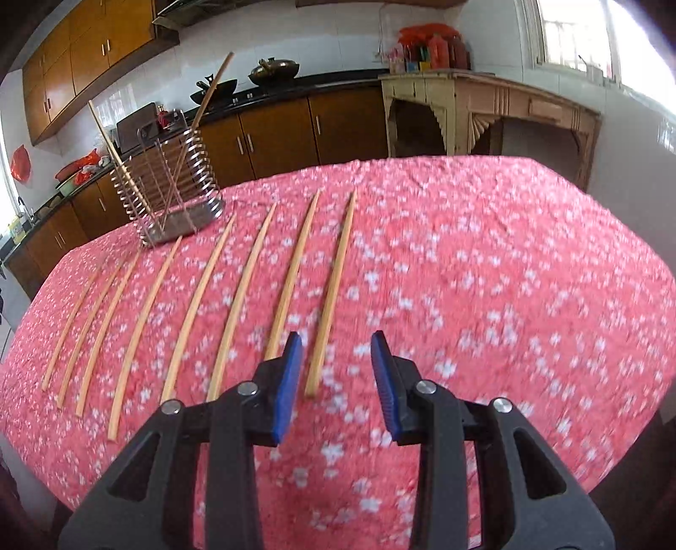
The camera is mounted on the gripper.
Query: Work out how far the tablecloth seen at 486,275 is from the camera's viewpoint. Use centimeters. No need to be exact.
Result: Maybe 19 centimeters.
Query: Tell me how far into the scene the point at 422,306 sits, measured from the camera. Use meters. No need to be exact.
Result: Approximately 0.17 meters.
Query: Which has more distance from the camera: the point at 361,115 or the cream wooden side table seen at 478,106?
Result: The point at 361,115 is more distant.
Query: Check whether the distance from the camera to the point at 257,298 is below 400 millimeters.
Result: yes
